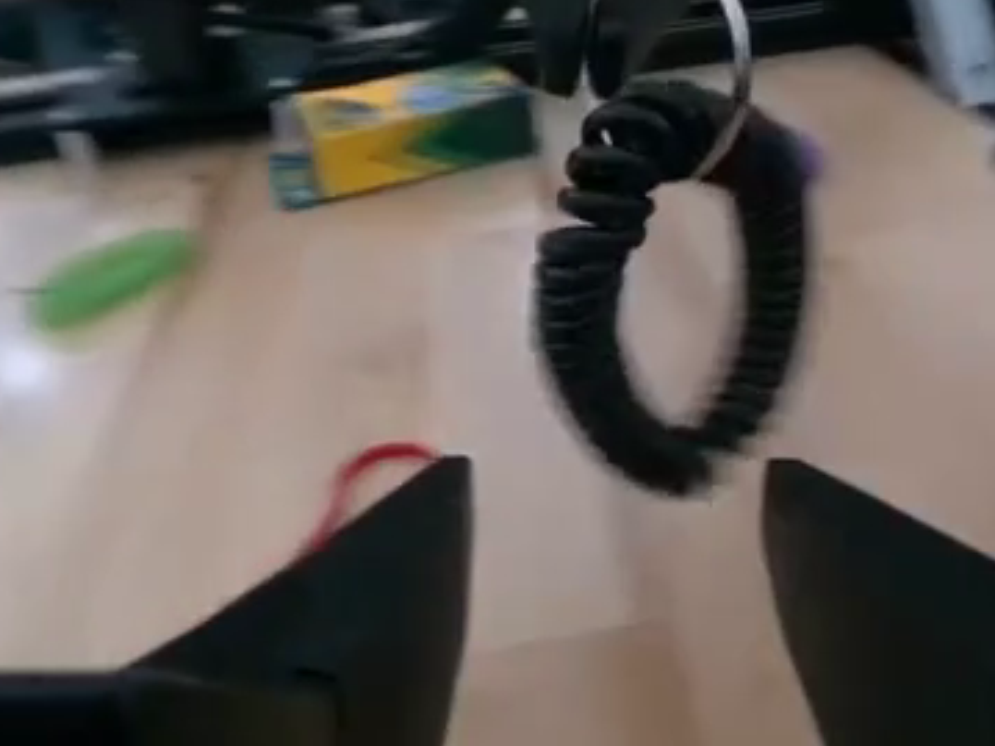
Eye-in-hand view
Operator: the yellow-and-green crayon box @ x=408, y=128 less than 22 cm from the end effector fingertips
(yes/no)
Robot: no
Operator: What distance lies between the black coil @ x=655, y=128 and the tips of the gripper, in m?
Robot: Around 0.045 m to the black coil @ x=655, y=128.
